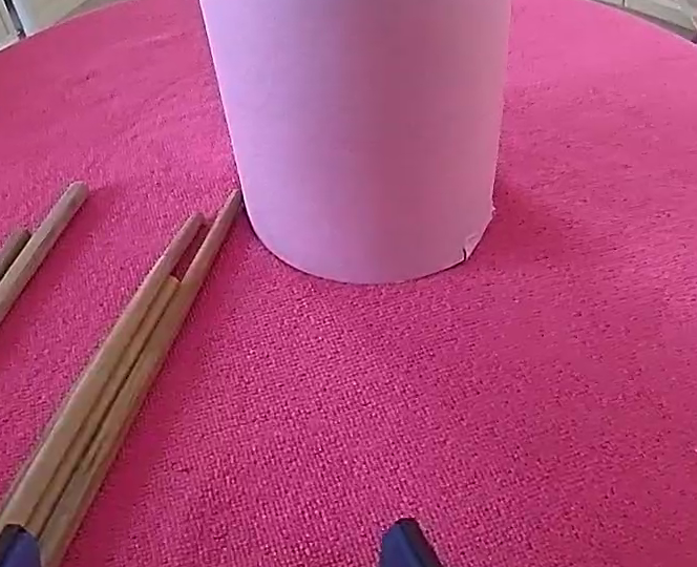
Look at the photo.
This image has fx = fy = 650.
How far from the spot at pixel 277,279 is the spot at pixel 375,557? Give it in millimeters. The Euclidean distance from the spot at pixel 375,557 to the spot at pixel 277,279 measures 90 mm.
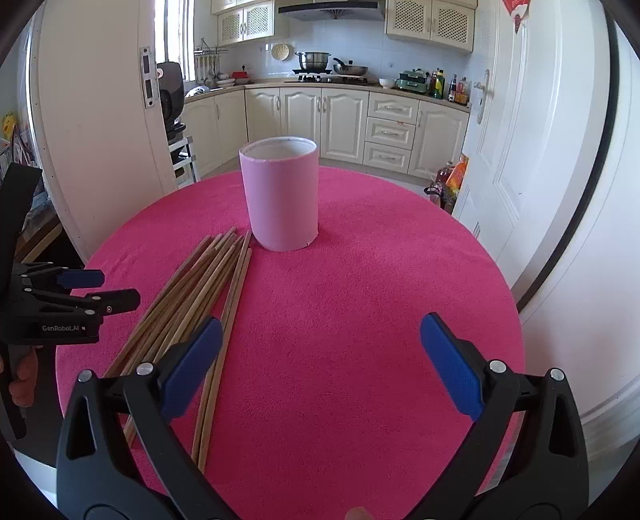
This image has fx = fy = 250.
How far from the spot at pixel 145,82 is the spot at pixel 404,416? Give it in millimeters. The Euclidean distance from the spot at pixel 404,416 to the spot at pixel 145,82 measures 649 mm.
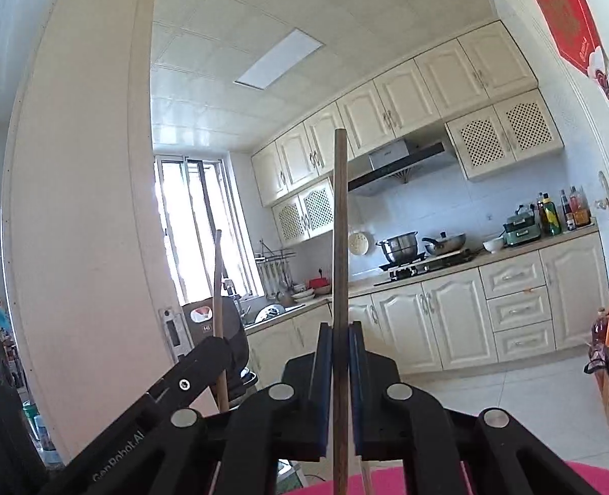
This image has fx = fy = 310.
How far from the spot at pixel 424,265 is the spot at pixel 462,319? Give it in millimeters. The Euclidean distance from the spot at pixel 462,319 to the spot at pixel 424,265 measures 475 mm.
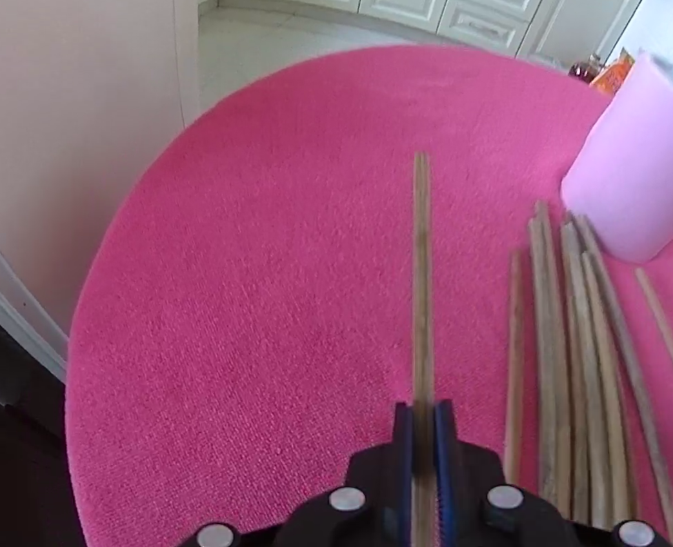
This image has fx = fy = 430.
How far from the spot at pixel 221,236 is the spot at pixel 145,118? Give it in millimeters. The Euclidean distance from the spot at pixel 145,118 to the spot at pixel 221,236 measures 226 mm.
